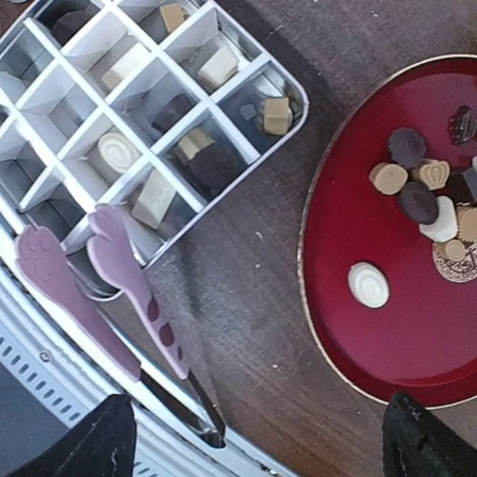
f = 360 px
the round red plate near column 444, row 341 horizontal side vs hand - Right.
TCP to the round red plate near column 444, row 341 along tool axis - 0.16 metres.
